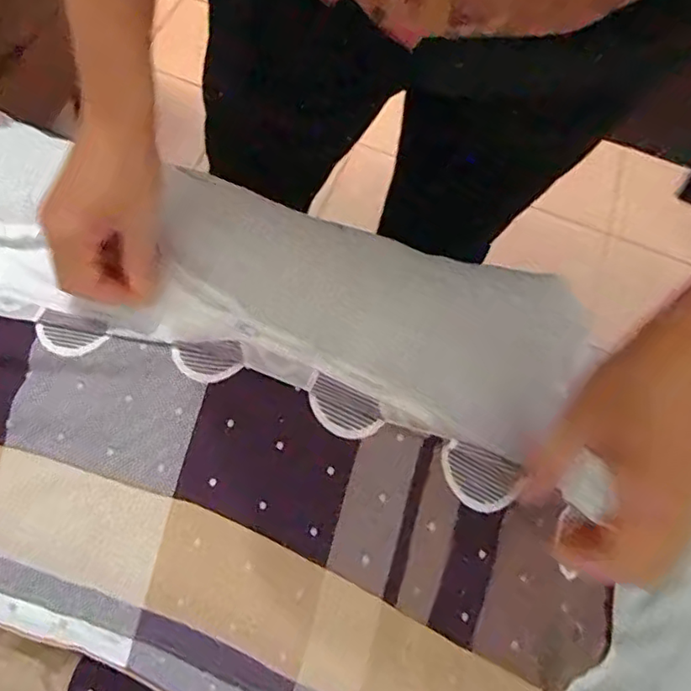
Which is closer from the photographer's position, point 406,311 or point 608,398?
point 608,398

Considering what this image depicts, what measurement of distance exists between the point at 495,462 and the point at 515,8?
0.880ft

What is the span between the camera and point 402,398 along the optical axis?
0.407 m

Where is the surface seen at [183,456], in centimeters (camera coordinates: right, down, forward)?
(-11.1, 7.3, 38.6)

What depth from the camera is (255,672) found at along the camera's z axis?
383 mm

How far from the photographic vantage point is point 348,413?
0.398m

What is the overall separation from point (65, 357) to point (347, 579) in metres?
0.235

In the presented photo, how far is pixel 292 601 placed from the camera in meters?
0.382

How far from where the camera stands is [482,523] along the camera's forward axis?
41.0cm

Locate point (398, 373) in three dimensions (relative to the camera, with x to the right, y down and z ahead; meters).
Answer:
(0.031, 0.018, 0.419)

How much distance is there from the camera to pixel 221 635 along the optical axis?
0.380m

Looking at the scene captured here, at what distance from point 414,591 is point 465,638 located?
41 mm

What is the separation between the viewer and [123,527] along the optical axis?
377mm

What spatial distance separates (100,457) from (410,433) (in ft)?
0.679

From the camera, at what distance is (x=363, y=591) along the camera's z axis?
0.383 m

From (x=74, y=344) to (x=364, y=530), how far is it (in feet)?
0.748

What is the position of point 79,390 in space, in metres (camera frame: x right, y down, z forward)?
(-0.185, 0.031, 0.382)

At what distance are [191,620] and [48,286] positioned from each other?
0.246 meters

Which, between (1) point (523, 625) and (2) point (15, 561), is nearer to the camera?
(2) point (15, 561)

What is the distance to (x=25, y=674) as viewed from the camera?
0.406 meters
